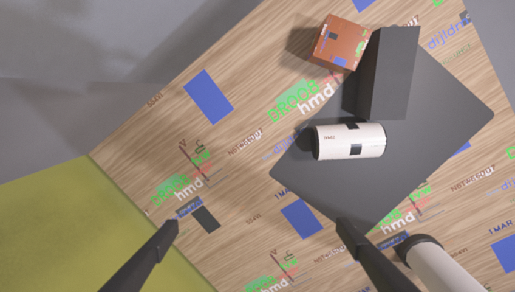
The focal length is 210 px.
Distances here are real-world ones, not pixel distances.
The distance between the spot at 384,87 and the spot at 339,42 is 106 mm.
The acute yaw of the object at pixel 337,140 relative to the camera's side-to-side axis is 5°.
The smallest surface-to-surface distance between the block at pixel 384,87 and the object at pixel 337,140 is 7 mm.
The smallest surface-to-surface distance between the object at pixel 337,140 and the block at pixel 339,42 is 92 mm.
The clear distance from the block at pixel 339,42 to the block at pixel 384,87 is 15 mm.
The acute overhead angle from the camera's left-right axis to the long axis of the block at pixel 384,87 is 89°.
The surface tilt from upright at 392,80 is 90°.
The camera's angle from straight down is 16°.
